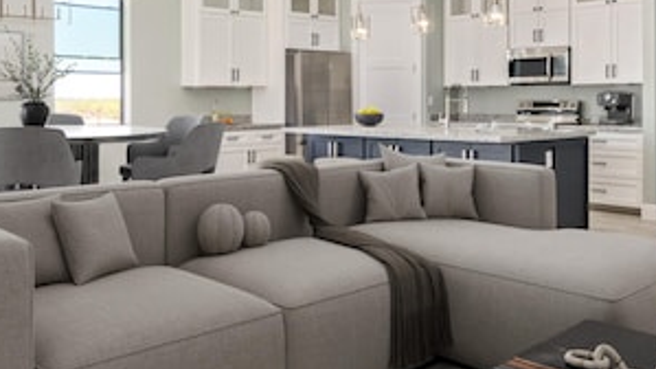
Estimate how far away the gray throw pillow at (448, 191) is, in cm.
377.9
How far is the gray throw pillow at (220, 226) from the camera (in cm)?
297.3
